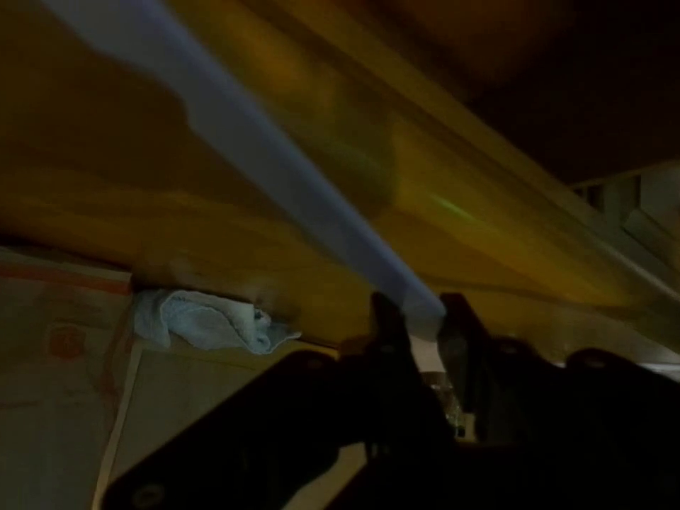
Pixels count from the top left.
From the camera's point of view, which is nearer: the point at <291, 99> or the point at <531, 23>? The point at <291, 99>.
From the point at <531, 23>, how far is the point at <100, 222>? 351 mm.
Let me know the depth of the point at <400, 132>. 206 mm.
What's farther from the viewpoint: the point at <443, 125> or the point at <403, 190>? The point at <443, 125>.
